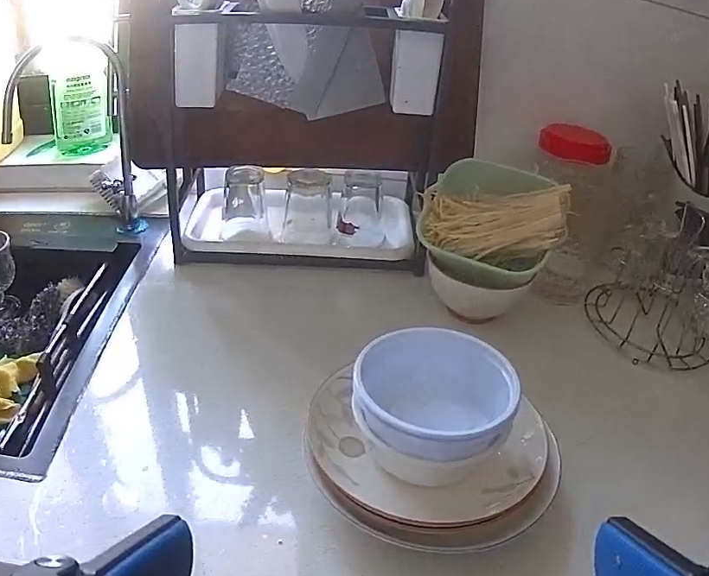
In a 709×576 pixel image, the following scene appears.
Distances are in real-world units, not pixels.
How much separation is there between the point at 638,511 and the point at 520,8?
0.593 m

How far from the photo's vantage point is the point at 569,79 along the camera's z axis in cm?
77.5

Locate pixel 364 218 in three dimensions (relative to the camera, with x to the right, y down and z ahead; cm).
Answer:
(1.2, -8.6, 80.0)

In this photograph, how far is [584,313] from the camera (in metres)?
0.727

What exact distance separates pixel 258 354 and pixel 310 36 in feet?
1.059

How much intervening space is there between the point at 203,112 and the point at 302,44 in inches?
6.22

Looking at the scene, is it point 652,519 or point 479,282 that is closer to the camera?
point 652,519

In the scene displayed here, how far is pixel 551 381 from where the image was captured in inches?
24.48

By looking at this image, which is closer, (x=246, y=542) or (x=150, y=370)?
(x=246, y=542)

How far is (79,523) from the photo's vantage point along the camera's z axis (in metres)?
0.439

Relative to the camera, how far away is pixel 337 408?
1.694 ft

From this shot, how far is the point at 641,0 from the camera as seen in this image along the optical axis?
71.1 centimetres

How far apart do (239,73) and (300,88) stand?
66 mm

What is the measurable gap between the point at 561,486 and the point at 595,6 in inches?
22.94

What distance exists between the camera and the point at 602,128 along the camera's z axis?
0.804m

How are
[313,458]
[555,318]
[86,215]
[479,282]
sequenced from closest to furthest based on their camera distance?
1. [313,458]
2. [479,282]
3. [555,318]
4. [86,215]

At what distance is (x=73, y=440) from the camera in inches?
20.12

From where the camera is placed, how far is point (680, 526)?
47.1 centimetres

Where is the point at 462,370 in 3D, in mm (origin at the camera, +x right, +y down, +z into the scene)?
(84, 64, 502)

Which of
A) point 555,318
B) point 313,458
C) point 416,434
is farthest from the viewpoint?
point 555,318

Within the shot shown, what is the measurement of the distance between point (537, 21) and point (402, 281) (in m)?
0.370

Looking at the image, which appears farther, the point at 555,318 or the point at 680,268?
the point at 555,318

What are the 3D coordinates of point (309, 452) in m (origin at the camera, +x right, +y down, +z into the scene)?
(-0.034, 0.120, 0.465)
